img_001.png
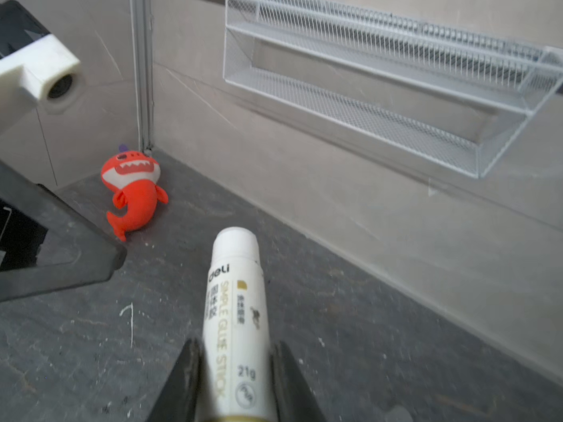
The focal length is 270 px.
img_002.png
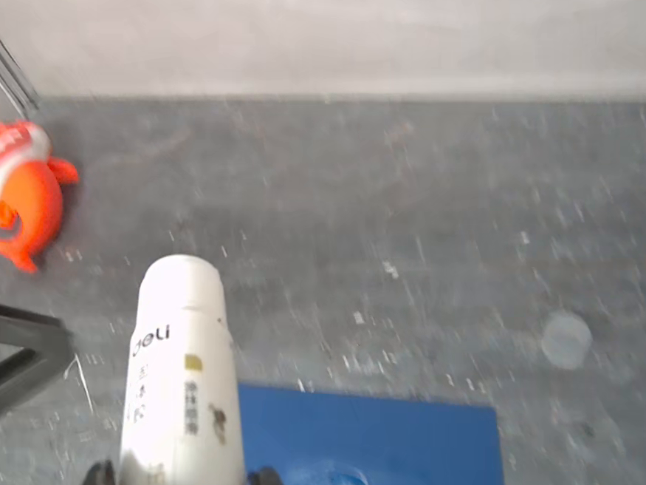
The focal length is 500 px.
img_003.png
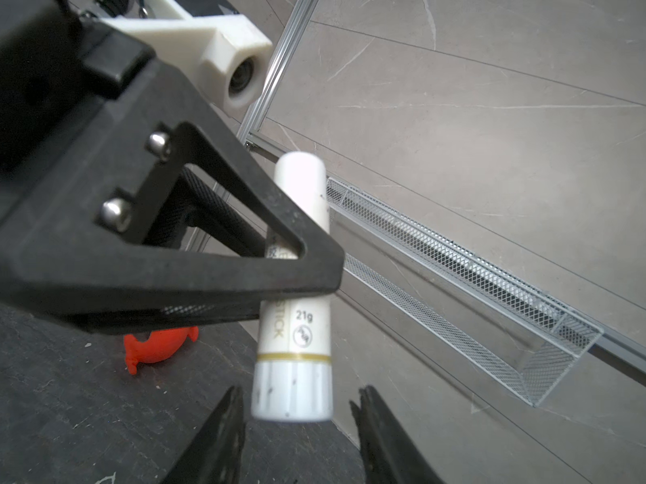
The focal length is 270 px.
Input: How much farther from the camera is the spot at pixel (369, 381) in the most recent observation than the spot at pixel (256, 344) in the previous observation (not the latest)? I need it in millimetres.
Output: 131 mm.
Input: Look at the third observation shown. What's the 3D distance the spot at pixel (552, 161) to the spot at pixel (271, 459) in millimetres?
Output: 666 mm.
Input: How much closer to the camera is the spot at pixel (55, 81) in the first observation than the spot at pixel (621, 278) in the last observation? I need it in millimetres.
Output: 332 mm.
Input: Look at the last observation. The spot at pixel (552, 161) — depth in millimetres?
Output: 502 mm.
